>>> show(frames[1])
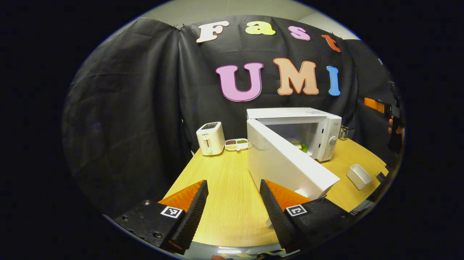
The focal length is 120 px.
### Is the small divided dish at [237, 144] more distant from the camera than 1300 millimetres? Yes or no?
no

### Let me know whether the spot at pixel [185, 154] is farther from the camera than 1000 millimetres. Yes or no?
no

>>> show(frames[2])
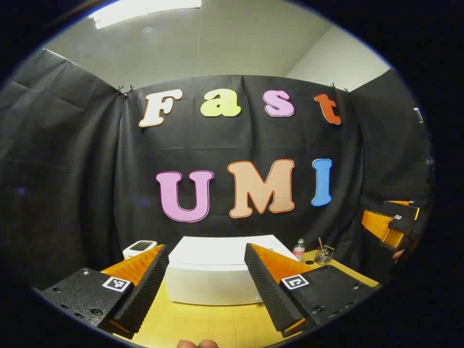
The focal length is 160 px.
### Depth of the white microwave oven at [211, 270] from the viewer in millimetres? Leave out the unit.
342

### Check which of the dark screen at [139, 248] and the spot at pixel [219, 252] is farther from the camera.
dark screen at [139, 248]

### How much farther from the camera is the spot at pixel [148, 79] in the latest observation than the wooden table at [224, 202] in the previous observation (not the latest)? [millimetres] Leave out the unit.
779

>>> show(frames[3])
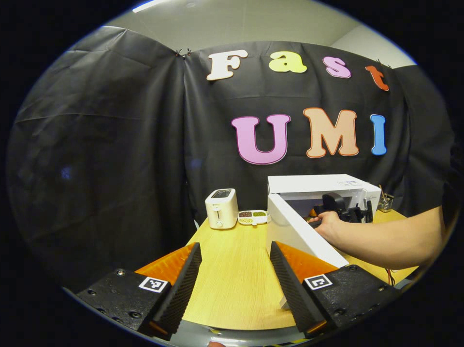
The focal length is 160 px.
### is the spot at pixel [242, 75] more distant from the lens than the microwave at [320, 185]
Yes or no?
yes

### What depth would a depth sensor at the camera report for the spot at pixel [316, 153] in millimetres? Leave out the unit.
747

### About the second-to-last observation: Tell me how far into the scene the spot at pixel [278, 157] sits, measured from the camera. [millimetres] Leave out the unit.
795

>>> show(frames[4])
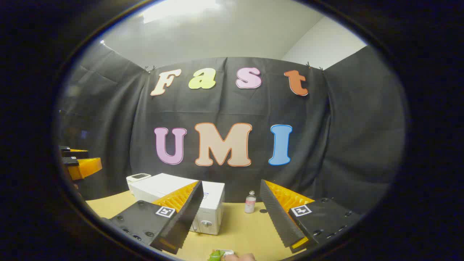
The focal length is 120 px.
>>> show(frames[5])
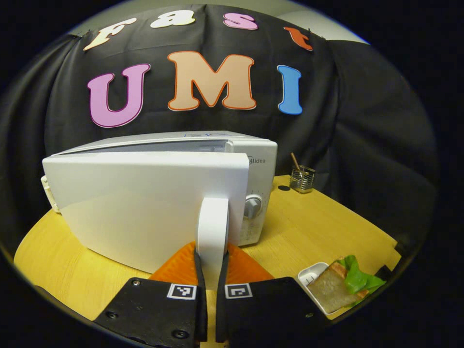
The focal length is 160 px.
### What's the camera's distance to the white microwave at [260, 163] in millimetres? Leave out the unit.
228

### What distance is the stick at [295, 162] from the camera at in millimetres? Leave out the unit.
615

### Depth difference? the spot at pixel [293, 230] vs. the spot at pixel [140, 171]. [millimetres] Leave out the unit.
257

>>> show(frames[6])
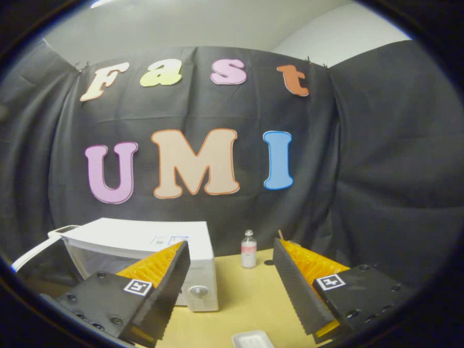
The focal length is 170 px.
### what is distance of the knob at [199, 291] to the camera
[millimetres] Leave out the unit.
275

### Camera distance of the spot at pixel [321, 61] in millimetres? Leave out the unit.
919

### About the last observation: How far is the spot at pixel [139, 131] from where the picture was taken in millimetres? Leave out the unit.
633

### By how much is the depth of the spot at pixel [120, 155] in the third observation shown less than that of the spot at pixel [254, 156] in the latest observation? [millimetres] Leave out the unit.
263

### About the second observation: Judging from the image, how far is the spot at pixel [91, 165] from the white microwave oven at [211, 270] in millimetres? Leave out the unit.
803

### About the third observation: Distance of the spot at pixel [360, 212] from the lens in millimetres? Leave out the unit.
269

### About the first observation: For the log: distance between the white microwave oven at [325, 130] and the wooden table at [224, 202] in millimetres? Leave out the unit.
506

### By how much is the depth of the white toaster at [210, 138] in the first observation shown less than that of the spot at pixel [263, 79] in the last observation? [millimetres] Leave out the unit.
146

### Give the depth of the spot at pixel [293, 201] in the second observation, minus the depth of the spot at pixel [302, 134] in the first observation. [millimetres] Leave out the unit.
241

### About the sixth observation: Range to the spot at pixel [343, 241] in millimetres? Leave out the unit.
786

